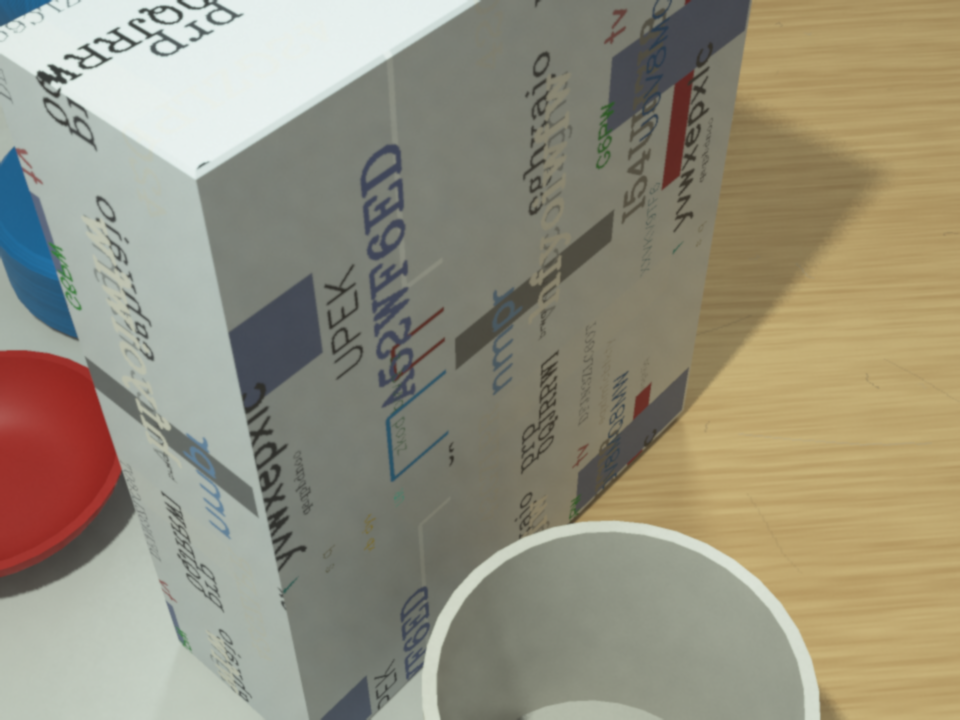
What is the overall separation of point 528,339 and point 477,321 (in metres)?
0.027

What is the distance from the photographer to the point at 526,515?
1.218ft

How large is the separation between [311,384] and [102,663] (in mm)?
159

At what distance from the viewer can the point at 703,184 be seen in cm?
35.1

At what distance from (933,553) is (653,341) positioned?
108 mm

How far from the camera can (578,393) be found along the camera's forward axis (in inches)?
14.03

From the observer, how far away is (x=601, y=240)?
0.320m

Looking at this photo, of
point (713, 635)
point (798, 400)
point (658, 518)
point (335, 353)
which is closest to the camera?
point (335, 353)

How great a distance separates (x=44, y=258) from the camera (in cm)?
43.2

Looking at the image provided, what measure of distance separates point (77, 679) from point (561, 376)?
0.523ft

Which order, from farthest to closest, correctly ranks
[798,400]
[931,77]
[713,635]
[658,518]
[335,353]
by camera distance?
[931,77], [798,400], [658,518], [713,635], [335,353]

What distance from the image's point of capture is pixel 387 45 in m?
0.223

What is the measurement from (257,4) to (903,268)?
31.6cm

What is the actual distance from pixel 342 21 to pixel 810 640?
235 millimetres

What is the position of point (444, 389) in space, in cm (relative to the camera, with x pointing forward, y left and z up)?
(29.6, 0.8, -0.7)

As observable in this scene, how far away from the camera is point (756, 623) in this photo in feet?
0.962

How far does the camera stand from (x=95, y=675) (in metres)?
0.367

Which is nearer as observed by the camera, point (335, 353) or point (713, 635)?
point (335, 353)

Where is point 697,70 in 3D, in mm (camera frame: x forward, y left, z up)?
(315, -52, 69)

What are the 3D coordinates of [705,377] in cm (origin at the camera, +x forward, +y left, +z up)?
(44.5, -7.6, -0.6)

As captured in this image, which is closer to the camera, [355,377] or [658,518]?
[355,377]

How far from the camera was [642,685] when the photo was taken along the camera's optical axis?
0.346 meters

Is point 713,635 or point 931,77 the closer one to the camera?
point 713,635
